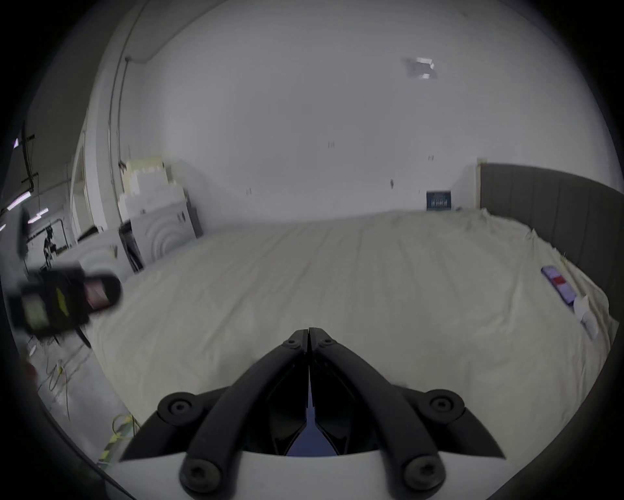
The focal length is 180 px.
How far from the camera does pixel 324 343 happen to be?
0.084 m

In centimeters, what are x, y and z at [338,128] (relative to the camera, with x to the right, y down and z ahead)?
(15.8, -73.8, 95.4)

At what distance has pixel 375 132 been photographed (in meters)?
0.916

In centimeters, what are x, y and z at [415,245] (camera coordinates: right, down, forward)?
(34.8, -1.8, 56.4)

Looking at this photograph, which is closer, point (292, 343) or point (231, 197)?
point (292, 343)

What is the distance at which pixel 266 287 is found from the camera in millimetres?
484

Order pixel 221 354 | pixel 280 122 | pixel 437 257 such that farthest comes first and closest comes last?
pixel 280 122, pixel 437 257, pixel 221 354

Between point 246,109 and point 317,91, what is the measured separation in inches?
20.26

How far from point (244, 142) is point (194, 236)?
889 mm

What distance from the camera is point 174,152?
1.263m

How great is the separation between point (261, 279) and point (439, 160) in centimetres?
117.5

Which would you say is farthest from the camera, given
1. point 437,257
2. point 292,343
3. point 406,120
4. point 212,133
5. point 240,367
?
point 212,133

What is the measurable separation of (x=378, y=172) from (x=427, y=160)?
32.8cm

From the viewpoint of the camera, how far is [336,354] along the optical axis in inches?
2.92

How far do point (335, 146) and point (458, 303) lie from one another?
1.042m

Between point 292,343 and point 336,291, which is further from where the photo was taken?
point 336,291

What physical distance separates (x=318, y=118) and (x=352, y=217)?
0.656 m

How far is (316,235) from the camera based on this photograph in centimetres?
83.4

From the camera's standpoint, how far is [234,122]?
1.058 meters

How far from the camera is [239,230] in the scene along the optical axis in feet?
4.074

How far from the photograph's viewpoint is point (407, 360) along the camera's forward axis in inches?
8.95

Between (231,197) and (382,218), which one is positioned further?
(231,197)

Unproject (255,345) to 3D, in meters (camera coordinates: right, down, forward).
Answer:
(-0.106, 0.176, 0.305)
